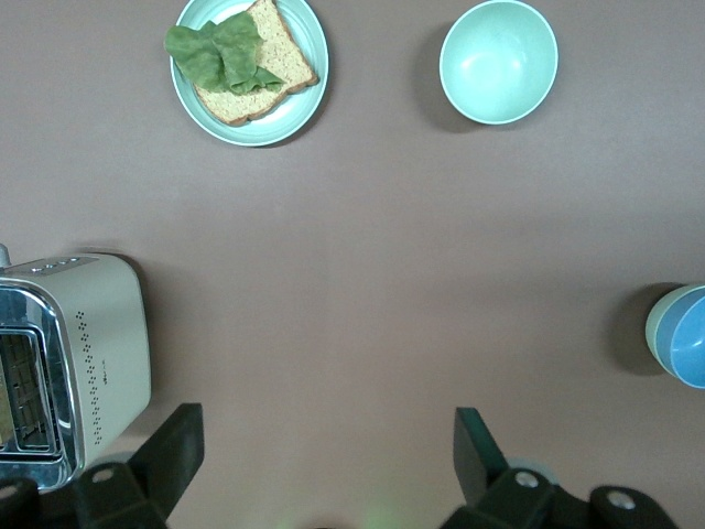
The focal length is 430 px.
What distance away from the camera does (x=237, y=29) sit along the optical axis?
50.8cm

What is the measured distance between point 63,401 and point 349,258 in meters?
0.376

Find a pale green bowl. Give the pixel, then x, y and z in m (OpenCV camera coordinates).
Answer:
[653, 328], at (0.395, 0.079, 0.561)

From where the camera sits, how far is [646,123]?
546 millimetres

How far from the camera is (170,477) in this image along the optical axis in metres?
0.125

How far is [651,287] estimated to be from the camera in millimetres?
590

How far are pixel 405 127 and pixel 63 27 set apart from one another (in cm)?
46.1

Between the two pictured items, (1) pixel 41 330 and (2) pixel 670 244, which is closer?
(1) pixel 41 330

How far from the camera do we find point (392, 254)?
59.3cm

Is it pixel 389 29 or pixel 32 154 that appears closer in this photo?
pixel 389 29

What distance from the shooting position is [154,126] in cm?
56.9

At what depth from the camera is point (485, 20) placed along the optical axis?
1.633 feet

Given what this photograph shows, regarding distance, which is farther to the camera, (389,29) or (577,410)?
(577,410)

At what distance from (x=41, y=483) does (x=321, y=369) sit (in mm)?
356

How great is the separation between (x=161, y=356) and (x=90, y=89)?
382mm

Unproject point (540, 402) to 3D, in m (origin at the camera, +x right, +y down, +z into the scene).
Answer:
(0.274, 0.198, 0.631)

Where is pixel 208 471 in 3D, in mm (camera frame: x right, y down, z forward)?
(-235, 322, 677)

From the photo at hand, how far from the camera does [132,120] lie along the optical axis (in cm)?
56.9
